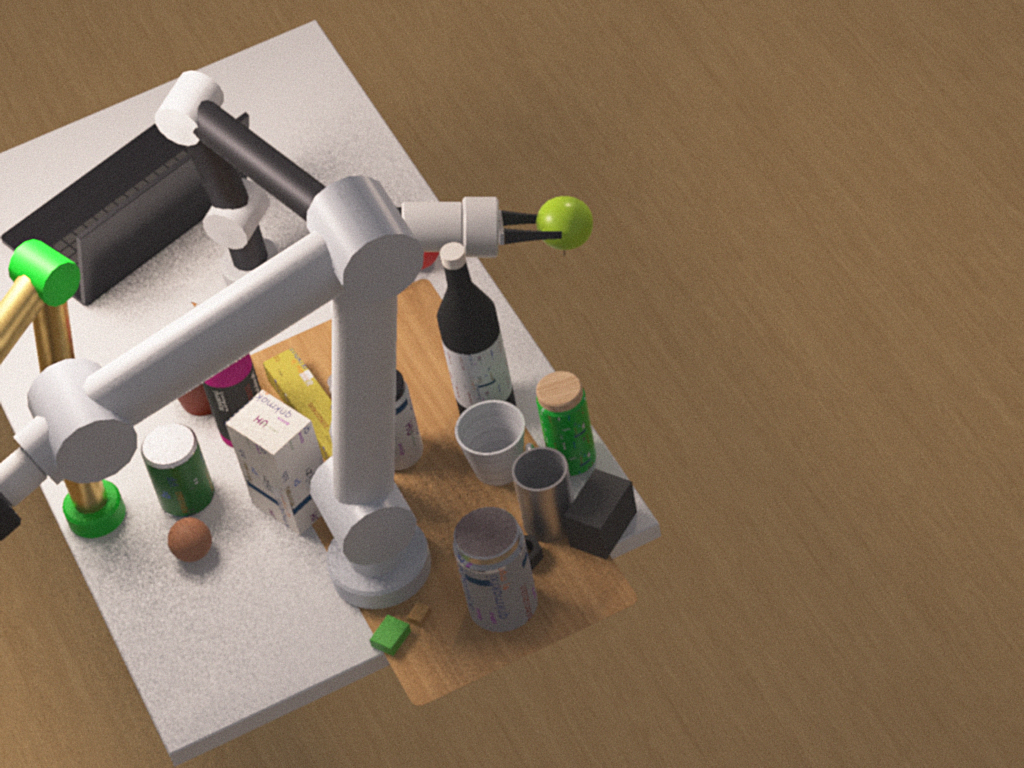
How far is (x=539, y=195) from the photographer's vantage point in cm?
494.4

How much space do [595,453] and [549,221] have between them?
30.5cm

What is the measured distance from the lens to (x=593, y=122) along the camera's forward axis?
16.553 feet

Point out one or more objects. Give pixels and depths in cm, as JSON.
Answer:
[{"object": "box", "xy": [600, 514], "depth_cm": 343.1}, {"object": "block", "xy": [390, 635], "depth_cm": 341.5}]

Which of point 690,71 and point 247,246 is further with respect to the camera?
point 690,71

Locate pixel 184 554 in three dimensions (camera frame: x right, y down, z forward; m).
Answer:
(-0.414, 0.216, 3.520)

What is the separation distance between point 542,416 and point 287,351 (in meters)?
0.42

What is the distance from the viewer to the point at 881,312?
465.3cm

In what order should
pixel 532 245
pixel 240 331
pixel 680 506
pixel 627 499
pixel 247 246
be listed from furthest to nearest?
pixel 532 245, pixel 680 506, pixel 247 246, pixel 627 499, pixel 240 331

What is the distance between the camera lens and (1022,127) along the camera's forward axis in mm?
4887

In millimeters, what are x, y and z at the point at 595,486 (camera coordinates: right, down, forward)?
(104, 127, 3461)

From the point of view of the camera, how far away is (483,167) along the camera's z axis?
5.01 metres

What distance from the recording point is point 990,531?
433.0 cm

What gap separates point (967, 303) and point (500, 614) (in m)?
1.53

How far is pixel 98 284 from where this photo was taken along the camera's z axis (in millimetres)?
3851

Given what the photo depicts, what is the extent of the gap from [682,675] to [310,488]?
100.5 cm

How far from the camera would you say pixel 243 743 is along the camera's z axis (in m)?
4.27

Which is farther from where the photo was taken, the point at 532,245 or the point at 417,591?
the point at 532,245
